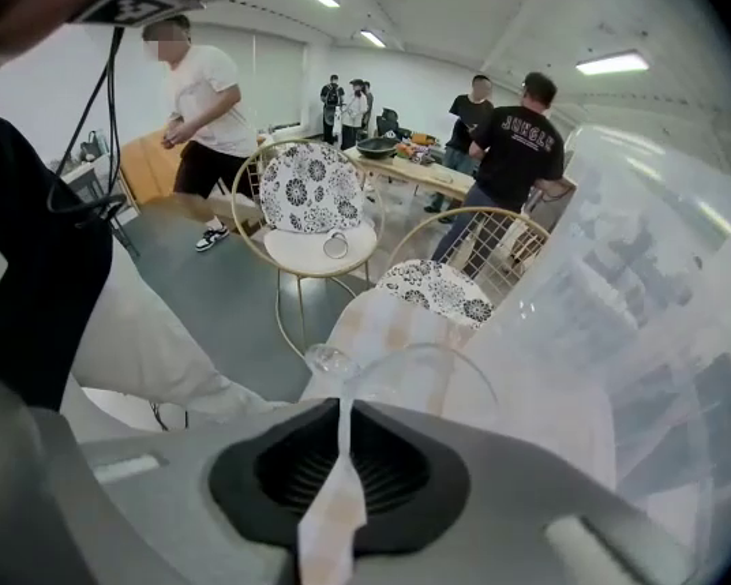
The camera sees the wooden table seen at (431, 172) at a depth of 1.7 meters.
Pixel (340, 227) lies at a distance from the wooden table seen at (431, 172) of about 1.4 meters.
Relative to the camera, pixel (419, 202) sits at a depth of 3.1 meters.
